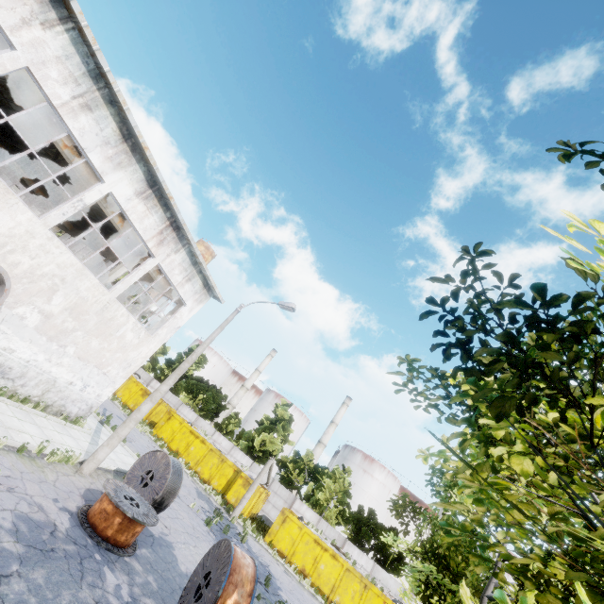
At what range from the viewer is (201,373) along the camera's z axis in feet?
242

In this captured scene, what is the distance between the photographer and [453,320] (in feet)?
9.20

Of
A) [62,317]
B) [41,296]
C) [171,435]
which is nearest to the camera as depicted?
[41,296]

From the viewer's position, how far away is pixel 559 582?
720 cm

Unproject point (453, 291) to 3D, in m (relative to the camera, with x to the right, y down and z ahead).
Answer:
(1.36, -0.10, 2.71)

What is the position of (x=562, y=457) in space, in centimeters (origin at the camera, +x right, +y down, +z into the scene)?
(241, 144, 279)

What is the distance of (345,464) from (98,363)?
56263mm

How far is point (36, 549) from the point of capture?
6355 mm

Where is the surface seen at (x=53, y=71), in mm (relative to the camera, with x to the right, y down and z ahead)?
(-7604, -7056, 9234)

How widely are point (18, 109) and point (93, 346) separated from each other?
15.1 metres

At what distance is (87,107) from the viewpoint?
33.7 ft

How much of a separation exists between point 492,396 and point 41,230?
45.7 feet

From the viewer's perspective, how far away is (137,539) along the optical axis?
973 centimetres

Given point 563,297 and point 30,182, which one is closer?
point 563,297

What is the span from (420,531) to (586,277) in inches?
399

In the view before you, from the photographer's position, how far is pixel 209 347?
251ft

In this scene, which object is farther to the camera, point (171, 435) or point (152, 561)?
point (171, 435)

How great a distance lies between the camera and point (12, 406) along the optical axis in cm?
1170

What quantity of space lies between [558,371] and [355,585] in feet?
89.5

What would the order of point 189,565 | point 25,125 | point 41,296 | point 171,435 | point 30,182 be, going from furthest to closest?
1. point 171,435
2. point 30,182
3. point 25,125
4. point 41,296
5. point 189,565

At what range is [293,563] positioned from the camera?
871 inches

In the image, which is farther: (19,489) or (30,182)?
(30,182)

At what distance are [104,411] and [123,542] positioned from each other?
17.3 m
